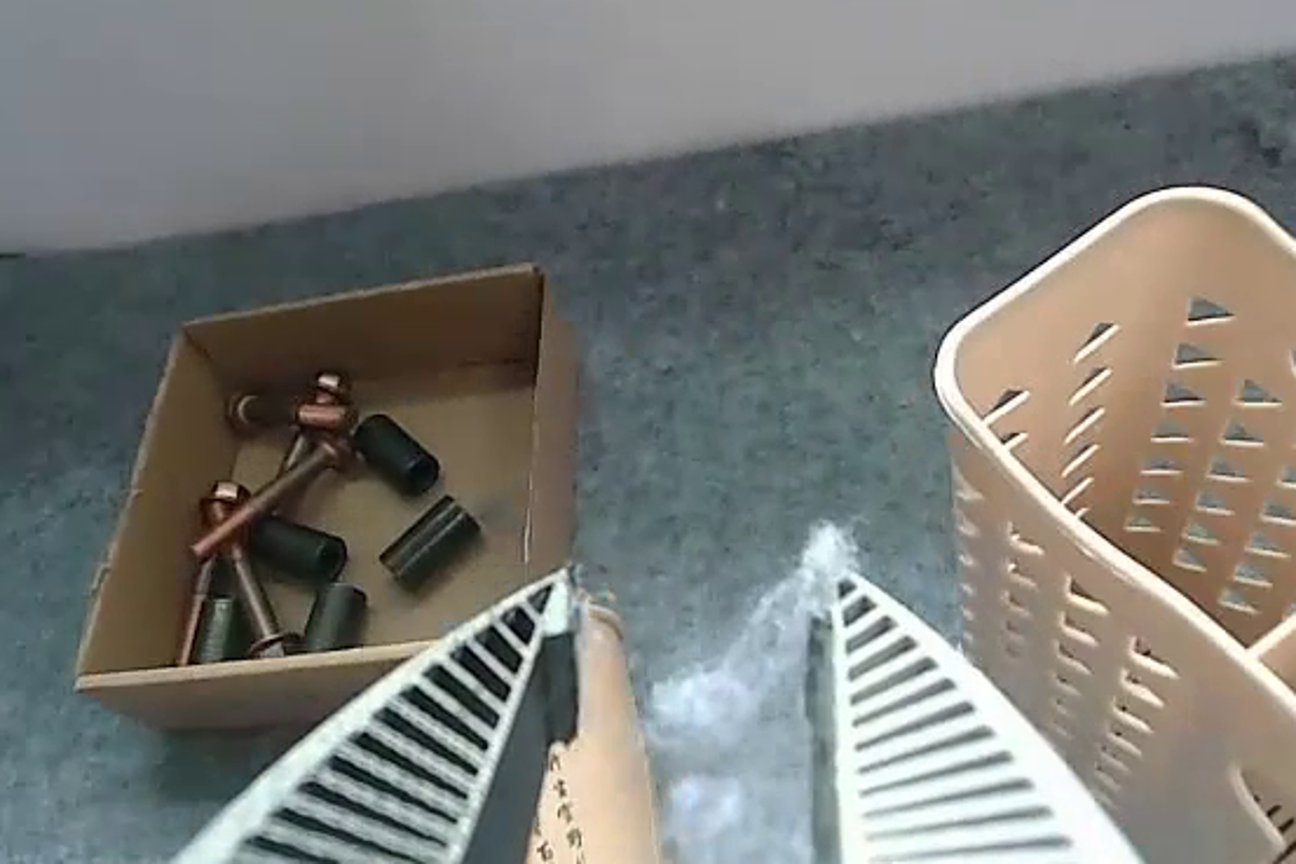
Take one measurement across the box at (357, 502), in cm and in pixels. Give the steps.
True size ≈ 16.4 cm
Edge pixels: (110, 543), (572, 468)
Size in pixels = sqrt((572 - 110)^2 + (543 - 468)^2) = 468 px
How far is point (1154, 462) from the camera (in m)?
0.28
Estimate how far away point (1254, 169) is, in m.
0.40
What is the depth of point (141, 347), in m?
0.50
